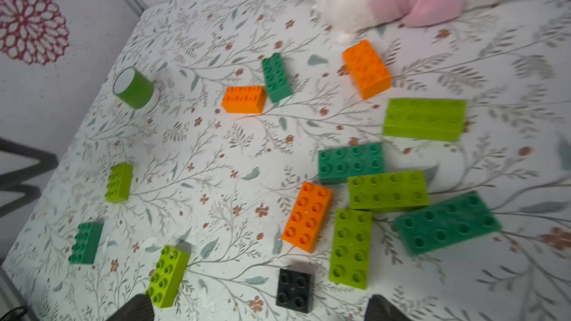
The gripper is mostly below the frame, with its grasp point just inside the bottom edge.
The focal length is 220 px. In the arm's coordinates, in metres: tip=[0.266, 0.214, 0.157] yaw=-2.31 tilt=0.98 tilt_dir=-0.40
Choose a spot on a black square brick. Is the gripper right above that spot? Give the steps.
Black square brick: at (294, 282)
Where the gripper would land: (326, 301)
Error right in the image ~ -0.025 m
Error up in the image ~ 0.015 m
Image right, in the arm's axes = (cos(yaw), sin(yaw)) = (cos(-2.31), sin(-2.31)) = (-0.674, -0.739)
Image up, in the arm's axes = (-sin(yaw), cos(yaw)) = (0.739, -0.674)
Move = error right * image right + error up * image up = -0.025 * (-0.674, -0.739) + 0.015 * (0.739, -0.674) = (0.028, 0.008) m
Goal = tip + move = (0.266, 0.214) + (0.028, 0.008) = (0.294, 0.222) m
Distance to move = sqrt(0.028**2 + 0.008**2) = 0.029 m
Lined up (within 0.02 m)? 0.029 >= 0.02, so no
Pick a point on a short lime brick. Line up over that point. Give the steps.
Short lime brick: at (387, 192)
Where the gripper would land: (326, 301)
Error right in the image ~ 0.069 m
Error up in the image ~ 0.086 m
Image right, in the arm's axes = (cos(yaw), sin(yaw)) = (cos(-2.31), sin(-2.31)) = (-0.674, -0.739)
Image up, in the arm's axes = (-sin(yaw), cos(yaw)) = (0.739, -0.674)
Move = error right * image right + error up * image up = 0.069 * (-0.674, -0.739) + 0.086 * (0.739, -0.674) = (0.017, -0.109) m
Goal = tip + move = (0.266, 0.214) + (0.017, -0.109) = (0.283, 0.105) m
Distance to move = sqrt(0.017**2 + (-0.109)**2) = 0.110 m
Already lined up (within 0.02 m)? 0.110 >= 0.02, so no
